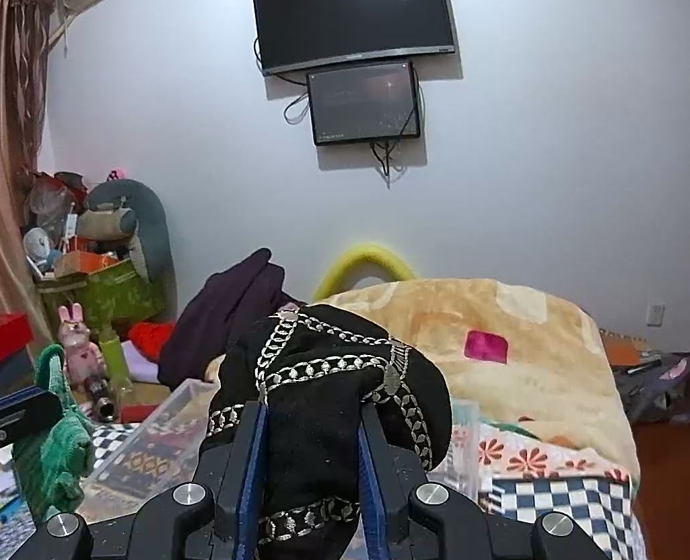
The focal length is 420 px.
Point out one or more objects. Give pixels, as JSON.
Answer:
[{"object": "clear plastic bin", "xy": [162, 428]}]

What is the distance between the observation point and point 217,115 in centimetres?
162.6

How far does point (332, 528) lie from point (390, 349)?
0.057 metres

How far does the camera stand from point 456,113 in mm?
1430

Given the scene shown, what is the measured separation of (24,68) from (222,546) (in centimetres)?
248.4

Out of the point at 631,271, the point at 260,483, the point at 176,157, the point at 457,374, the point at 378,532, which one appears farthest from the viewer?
the point at 176,157

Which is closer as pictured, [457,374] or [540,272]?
[457,374]

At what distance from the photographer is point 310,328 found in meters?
0.135

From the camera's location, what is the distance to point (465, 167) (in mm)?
1483

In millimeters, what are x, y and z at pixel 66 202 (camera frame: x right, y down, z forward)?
(-1347, -417, 1697)

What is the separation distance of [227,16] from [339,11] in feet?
1.674

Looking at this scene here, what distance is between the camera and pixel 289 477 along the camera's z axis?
0.333 ft

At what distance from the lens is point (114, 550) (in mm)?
56

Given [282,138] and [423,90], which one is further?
[282,138]

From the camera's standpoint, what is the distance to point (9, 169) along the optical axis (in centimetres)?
153.6

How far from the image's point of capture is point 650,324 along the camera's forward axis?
1464mm

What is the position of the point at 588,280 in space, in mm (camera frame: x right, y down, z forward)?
(993, -17, 1488)

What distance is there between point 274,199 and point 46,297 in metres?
1.124
